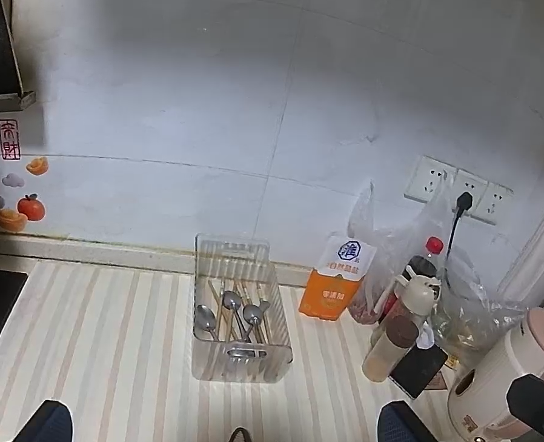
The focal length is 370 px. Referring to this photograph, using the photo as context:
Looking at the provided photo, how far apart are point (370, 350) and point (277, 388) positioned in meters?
0.200

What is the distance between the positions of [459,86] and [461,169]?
0.548 ft

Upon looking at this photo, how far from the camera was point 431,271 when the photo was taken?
64.5cm

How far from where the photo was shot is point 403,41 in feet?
1.724

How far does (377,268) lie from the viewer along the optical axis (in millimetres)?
694

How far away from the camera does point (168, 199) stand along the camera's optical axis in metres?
0.651

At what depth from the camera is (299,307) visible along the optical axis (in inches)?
27.97

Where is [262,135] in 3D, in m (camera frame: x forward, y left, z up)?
(0.602, 0.014, 0.141)

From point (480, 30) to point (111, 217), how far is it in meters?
0.758

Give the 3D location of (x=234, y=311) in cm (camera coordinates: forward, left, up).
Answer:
(67.0, 6.9, -16.6)

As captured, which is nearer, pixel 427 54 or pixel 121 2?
pixel 121 2

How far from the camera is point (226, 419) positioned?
48.8 cm

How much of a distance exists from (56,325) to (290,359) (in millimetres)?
402

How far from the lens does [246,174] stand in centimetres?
64.0

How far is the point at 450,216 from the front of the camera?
654 mm

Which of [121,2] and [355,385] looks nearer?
[121,2]

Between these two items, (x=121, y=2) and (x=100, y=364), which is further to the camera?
(x=100, y=364)
